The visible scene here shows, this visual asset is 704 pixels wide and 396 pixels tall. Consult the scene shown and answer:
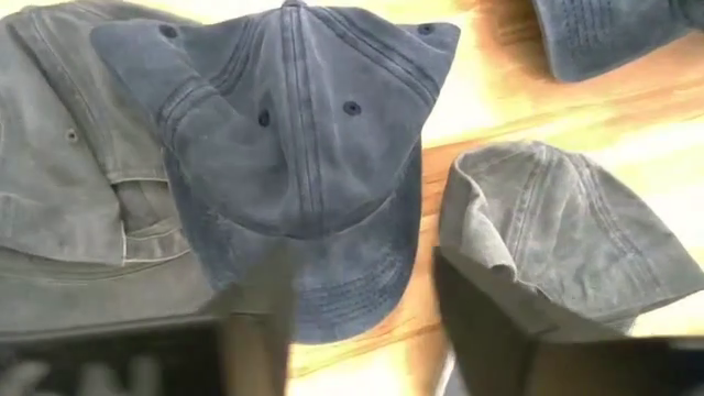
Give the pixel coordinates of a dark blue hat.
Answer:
(301,143)

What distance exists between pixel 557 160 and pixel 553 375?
23.3 cm

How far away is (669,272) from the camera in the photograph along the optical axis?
250 mm

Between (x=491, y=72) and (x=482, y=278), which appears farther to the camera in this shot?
(x=491, y=72)

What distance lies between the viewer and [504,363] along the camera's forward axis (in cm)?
7.2

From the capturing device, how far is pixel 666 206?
30.3 centimetres

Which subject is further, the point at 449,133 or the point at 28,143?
the point at 449,133

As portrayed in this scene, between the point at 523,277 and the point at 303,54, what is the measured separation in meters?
0.237

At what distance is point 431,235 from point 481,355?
0.194m

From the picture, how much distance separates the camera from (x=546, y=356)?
60mm

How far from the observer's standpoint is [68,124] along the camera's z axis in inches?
8.16

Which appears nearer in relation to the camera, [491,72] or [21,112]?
[21,112]

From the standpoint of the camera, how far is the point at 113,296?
22.2cm

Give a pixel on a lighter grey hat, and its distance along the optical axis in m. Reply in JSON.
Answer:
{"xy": [77, 198], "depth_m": 0.205}

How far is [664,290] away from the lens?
0.810 ft

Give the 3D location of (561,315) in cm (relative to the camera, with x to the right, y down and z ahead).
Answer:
(4.1, 2.2, 6.9)

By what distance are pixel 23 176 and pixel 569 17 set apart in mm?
330

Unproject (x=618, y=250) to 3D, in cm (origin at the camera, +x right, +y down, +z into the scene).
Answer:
(20.2, 3.7, 26.9)

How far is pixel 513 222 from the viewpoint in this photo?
27.4cm
